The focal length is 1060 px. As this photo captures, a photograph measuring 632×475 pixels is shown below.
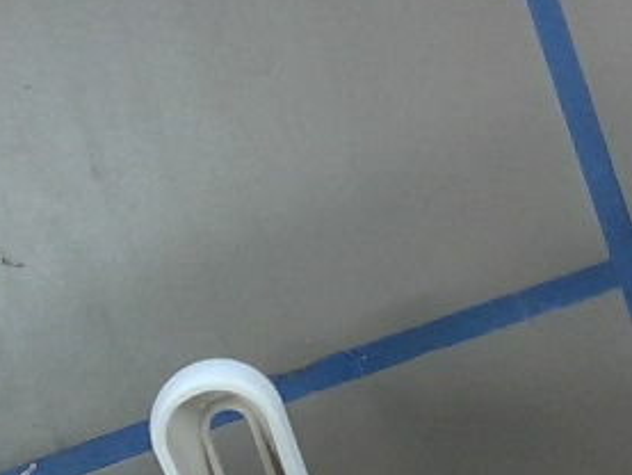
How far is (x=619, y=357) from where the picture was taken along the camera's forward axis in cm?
32.8

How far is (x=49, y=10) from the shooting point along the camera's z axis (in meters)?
0.33

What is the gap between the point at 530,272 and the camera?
328 mm

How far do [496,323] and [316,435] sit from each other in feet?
0.22

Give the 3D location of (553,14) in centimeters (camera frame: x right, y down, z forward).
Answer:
(7.4, -6.9, 32.8)

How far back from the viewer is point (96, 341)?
0.33m

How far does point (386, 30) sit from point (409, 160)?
41 mm

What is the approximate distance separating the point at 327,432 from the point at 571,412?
77 millimetres

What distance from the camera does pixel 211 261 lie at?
32.8 cm

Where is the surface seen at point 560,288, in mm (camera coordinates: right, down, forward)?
(76, 16, 328)

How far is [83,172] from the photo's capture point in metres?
0.33

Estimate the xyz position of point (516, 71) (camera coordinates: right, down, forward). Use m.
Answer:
(0.062, -0.051, 0.328)

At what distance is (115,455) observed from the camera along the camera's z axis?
32.8 cm

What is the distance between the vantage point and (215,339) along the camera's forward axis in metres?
0.33

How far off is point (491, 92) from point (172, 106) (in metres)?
0.10

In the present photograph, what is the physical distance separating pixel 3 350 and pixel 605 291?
18.8 cm

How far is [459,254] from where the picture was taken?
0.33 m

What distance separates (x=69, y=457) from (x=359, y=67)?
0.15 metres
